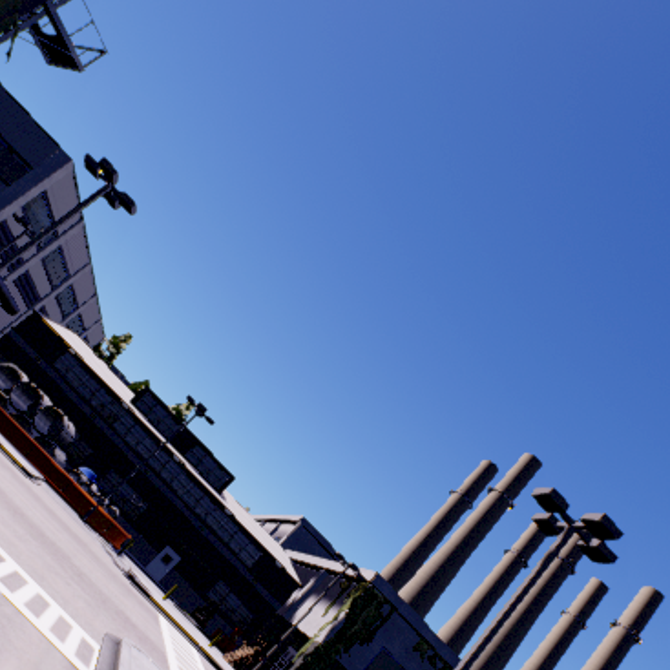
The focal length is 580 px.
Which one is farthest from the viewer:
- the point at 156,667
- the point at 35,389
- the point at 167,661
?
the point at 35,389

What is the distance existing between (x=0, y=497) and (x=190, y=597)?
28.0m

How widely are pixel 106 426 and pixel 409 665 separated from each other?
27888 mm

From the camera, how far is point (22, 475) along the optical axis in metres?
27.4

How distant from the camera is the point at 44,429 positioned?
1523 inches

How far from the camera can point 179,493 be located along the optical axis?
43.4m

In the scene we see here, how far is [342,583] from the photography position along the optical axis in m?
41.7

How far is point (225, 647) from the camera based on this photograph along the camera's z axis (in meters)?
39.5

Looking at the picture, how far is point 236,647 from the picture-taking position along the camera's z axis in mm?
41123

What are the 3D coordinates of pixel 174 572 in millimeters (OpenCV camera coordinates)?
(-12909, 19027, 43105)

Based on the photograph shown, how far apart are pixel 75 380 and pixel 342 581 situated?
2567 cm

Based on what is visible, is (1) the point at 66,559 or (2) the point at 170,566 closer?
(1) the point at 66,559

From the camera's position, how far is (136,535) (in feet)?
135

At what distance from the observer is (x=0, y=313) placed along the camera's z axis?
46.1 metres

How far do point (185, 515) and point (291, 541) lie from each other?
24916 millimetres

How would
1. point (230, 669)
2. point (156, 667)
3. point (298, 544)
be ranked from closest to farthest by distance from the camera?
point (156, 667), point (230, 669), point (298, 544)

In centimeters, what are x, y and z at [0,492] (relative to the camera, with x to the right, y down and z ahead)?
(-1145, 536, 1824)

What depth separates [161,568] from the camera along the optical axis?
42.9 meters

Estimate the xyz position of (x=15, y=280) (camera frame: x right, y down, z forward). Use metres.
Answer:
(-24.91, -4.03, 44.13)

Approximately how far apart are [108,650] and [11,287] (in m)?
39.6

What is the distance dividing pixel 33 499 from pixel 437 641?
88.3ft

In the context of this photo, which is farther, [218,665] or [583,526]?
[218,665]

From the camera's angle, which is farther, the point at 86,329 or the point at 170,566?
the point at 86,329
